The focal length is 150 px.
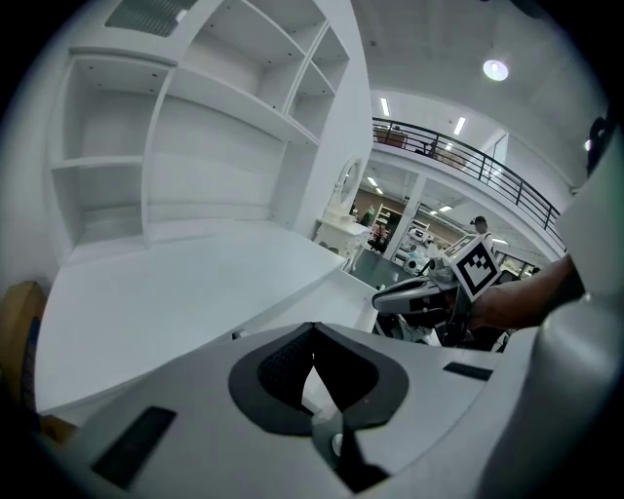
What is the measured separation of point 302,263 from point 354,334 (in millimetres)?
467

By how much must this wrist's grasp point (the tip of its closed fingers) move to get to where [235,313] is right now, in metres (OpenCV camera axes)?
(-0.159, 0.072, 0.155)

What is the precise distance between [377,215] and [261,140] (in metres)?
5.218

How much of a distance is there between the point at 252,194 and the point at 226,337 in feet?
2.521

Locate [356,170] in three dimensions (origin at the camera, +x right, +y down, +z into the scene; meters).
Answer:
(0.623, -1.105, 1.814)

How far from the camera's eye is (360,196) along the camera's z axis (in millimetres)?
5235

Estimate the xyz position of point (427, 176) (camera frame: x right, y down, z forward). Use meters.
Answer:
(2.896, -1.843, 2.865)

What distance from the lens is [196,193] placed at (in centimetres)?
54.5

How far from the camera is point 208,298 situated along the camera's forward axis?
268mm

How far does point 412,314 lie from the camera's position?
0.201 meters

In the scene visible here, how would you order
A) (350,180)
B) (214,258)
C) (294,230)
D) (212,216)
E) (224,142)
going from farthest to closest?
(350,180)
(294,230)
(212,216)
(224,142)
(214,258)

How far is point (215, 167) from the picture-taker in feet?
1.833

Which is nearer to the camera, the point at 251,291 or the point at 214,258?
the point at 251,291

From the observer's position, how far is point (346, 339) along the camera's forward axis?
0.264ft

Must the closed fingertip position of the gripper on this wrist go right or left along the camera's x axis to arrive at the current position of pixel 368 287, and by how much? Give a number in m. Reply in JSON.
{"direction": "right", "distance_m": 0.267}

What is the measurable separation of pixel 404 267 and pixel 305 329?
3.974 metres

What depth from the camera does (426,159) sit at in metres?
2.756

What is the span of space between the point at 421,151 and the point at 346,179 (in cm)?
333.0

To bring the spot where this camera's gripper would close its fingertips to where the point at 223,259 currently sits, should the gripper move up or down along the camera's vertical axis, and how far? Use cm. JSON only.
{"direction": "up", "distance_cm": 2.7}

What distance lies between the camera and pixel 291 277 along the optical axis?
445 millimetres

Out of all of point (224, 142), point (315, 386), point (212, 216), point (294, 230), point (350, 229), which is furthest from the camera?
point (350, 229)

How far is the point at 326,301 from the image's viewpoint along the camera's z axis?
59.7 centimetres

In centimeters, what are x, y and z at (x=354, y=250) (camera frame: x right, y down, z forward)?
(55.5, -0.1, 182.4)

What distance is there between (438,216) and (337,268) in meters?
5.760

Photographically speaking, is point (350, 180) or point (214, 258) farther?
point (350, 180)

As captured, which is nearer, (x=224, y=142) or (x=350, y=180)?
(x=224, y=142)

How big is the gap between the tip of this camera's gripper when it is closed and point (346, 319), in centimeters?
49.3
